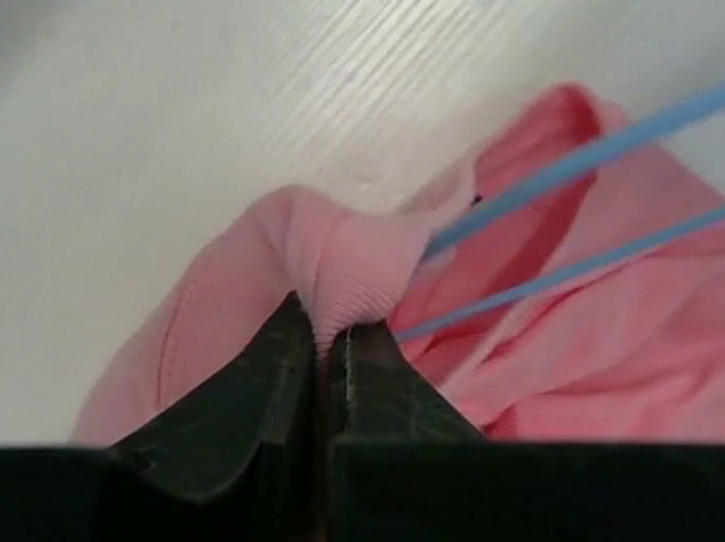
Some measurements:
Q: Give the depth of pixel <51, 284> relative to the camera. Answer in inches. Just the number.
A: 11.6
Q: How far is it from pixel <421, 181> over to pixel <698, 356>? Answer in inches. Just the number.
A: 4.5
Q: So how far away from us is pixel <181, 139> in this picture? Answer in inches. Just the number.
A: 11.5
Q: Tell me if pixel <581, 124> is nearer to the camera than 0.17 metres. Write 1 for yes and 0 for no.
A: 0
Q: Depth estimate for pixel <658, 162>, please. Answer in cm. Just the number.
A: 29.7
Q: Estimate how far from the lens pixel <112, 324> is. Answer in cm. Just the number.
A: 29.7
